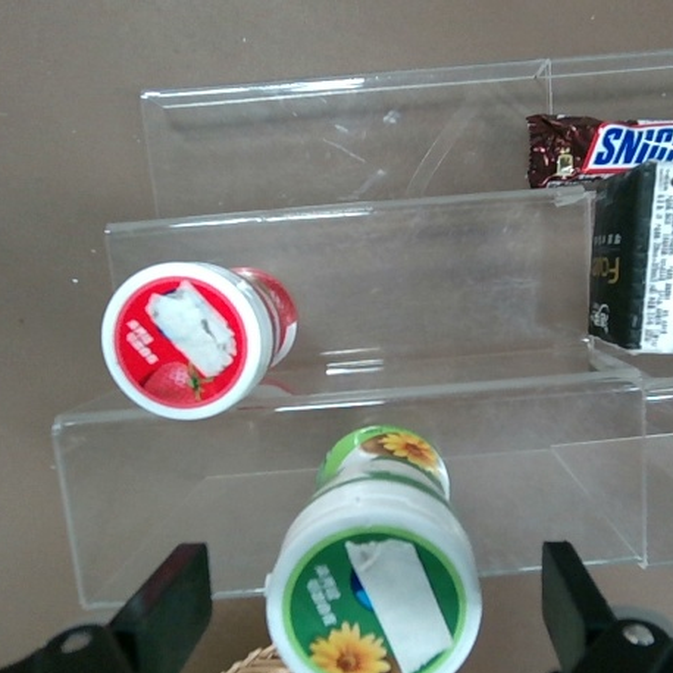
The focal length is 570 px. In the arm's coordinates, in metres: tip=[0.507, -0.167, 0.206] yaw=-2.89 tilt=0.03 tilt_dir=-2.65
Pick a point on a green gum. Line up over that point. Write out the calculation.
Green gum: pixel (373, 581)
Spot straight below the gripper: (378, 547)
Offset right in the image ≈ 0.000 m
Offset up in the image ≈ -0.001 m
Image right, in the arm's axes = (cos(yaw), sin(yaw)) = (cos(-2.89), sin(-2.89)) = (-0.969, -0.249)
Image up, in the arm's axes = (-sin(yaw), cos(yaw)) = (0.249, -0.969)
Move = offset right · image right + offset up · image up = 0.000 · (-0.969, -0.249) + (-0.001) · (0.249, -0.969) = (0.000, 0.001) m
New position = tip + move = (0.507, -0.167) + (0.000, 0.001) = (0.507, -0.166) m
Distance to move = √(0.000² + 0.001²) = 0.001 m
Lined up before moving (within 0.02 m)? 0.001 < 0.02, so yes
